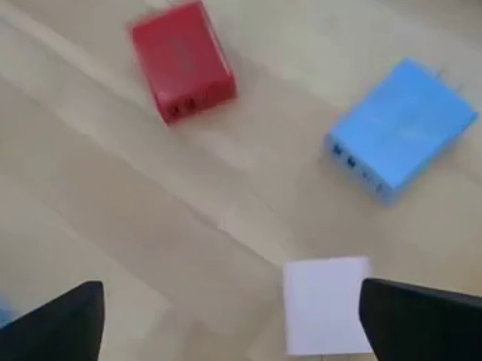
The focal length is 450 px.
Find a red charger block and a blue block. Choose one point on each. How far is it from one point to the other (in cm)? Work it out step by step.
Red charger block: at (191, 77), depth ≈ 23.8 cm
Blue block: at (410, 118), depth ≈ 21.2 cm
Gap across the image ≈ 10.9 cm
Depth gap = 23.8 - 21.2 = 2.6 cm
Distance = √(gap across the image² + depth gap²) = √(10.9² + 2.6²) = 11.2 cm
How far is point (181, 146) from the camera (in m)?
0.260
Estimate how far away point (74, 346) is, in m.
0.086
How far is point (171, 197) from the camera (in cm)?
25.4
